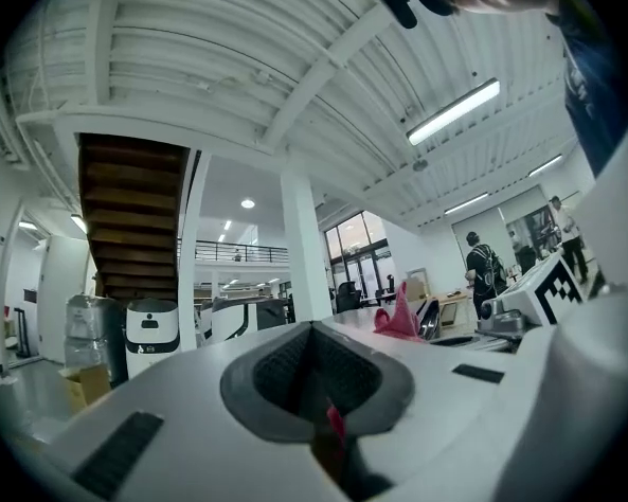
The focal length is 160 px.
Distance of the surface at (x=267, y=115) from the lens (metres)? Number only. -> 1.210
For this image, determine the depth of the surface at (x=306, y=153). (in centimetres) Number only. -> 176.4
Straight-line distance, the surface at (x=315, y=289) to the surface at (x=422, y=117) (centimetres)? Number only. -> 221.5
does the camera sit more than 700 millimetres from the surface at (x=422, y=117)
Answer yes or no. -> yes
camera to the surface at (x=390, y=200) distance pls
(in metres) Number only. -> 3.159
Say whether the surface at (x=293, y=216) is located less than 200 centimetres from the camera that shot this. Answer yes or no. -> yes
